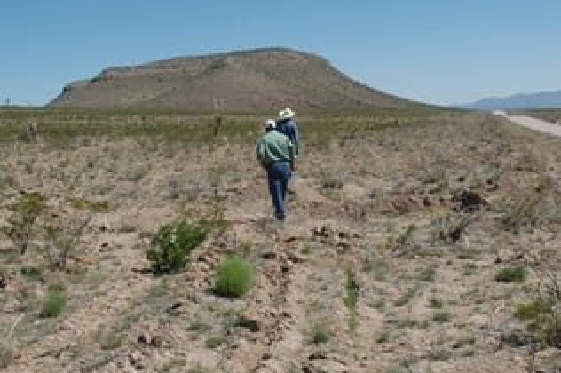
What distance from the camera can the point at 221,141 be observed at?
35.6 metres

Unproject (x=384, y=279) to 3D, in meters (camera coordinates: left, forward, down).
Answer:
(-1.40, 8.77, 1.25)

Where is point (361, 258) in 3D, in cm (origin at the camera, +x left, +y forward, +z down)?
(-123, 994, 109)

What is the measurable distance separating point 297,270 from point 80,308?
114 inches

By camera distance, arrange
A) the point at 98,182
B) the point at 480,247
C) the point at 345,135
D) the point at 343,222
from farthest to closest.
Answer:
the point at 345,135 → the point at 98,182 → the point at 343,222 → the point at 480,247

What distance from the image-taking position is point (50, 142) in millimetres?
33560

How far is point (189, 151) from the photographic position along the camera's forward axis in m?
30.0

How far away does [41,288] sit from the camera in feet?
27.6

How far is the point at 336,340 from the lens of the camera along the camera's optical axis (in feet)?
21.5

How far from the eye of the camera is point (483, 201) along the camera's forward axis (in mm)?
13182

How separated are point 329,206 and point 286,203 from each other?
0.96 metres

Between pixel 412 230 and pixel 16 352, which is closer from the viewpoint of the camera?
pixel 16 352

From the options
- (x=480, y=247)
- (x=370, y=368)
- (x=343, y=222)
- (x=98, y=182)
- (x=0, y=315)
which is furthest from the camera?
(x=98, y=182)

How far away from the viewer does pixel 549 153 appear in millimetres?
25657

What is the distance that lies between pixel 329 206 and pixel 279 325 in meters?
7.48

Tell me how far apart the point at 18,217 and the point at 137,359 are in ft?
24.1

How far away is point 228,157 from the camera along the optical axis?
27.0 metres

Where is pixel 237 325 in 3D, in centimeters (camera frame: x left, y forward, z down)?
(44, 692, 145)

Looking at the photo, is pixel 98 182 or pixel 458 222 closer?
pixel 458 222

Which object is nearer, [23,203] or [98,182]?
[23,203]

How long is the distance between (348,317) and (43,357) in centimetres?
311

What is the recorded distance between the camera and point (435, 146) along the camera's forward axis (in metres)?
32.0

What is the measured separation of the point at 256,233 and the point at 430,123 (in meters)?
55.8
